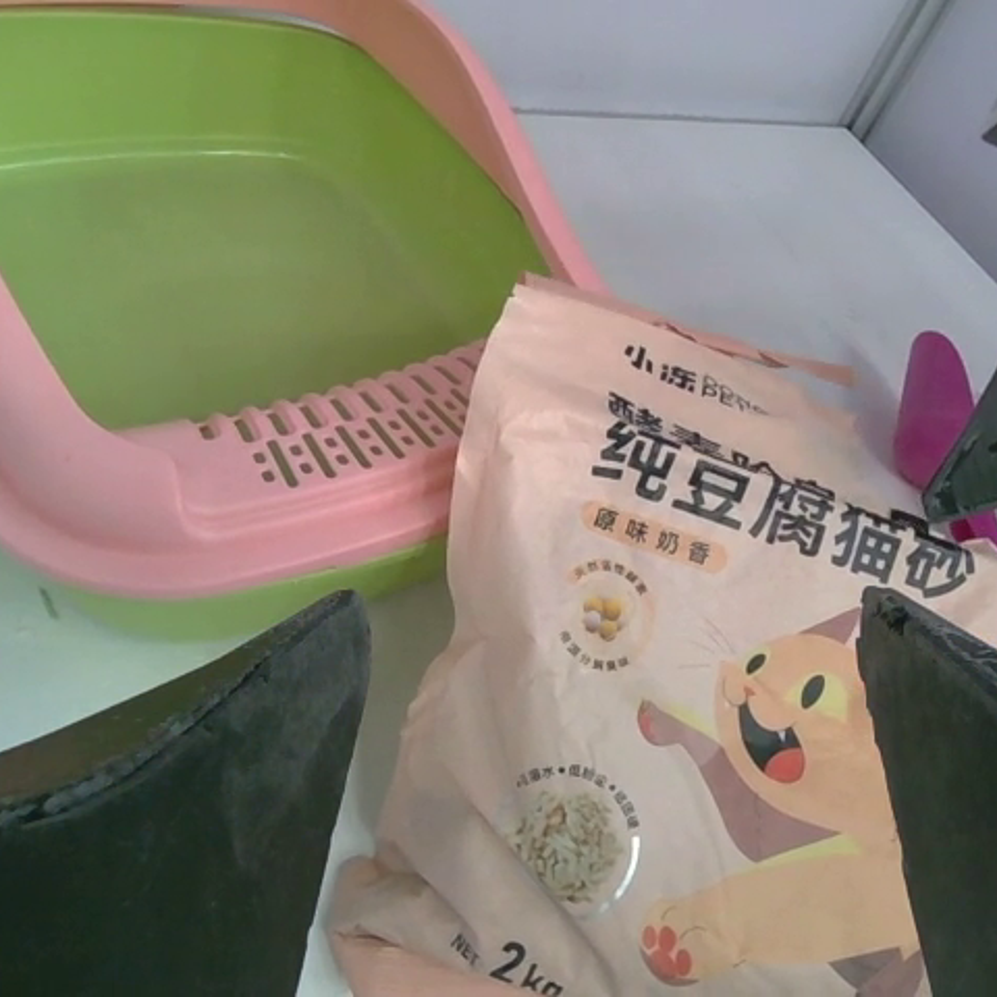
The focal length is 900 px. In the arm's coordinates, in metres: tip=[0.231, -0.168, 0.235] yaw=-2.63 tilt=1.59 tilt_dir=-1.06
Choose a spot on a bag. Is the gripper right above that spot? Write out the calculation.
Bag: at (638, 836)
Going straight down, the gripper lands at: (394, 951)
Error right in the picture ≈ 0.065 m
Error up in the picture ≈ 0.023 m
Picture right, in the arm's axes = (cos(yaw), sin(yaw)) = (cos(-2.63), sin(-2.63)) = (-0.872, -0.490)
Picture up, in the arm's axes = (-sin(yaw), cos(yaw)) = (0.490, -0.872)
Move = error right · picture right + error up · picture up = 0.065 · (-0.872, -0.490) + 0.023 · (0.490, -0.872) = (-0.045, -0.052) m
New position = tip + move = (0.231, -0.168) + (-0.045, -0.052) = (0.186, -0.220) m
Distance to move = √((-0.045)² + (-0.052)²) = 0.069 m
Lined up (within 0.02 m)? 0.069 ≥ 0.02, so no
